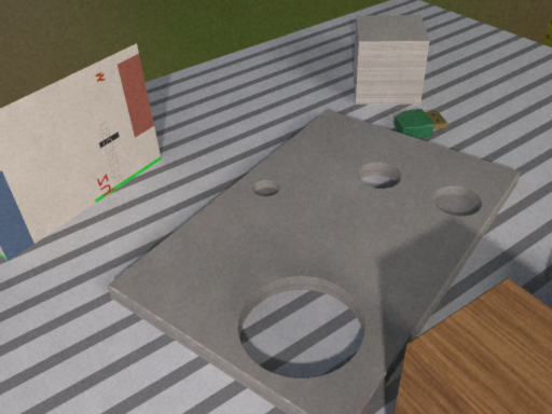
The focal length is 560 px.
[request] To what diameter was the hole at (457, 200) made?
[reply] Approx. 2 cm
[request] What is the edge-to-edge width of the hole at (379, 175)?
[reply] Approx. 2 cm
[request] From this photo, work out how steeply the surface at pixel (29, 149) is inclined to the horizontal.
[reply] Approx. 90°
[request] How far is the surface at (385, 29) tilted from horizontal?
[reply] Approx. 0°
